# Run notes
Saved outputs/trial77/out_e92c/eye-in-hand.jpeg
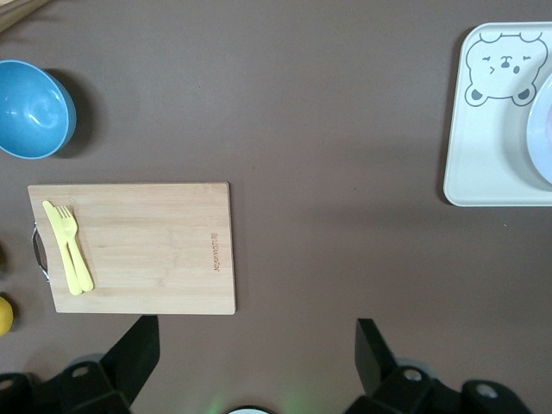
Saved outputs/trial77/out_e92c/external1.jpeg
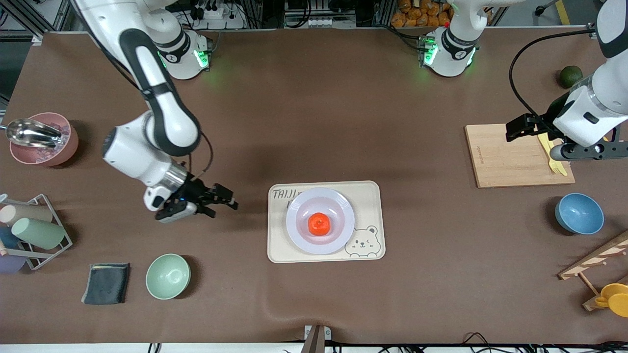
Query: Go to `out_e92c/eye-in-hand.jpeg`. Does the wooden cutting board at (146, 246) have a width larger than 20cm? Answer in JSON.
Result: {"result": true}
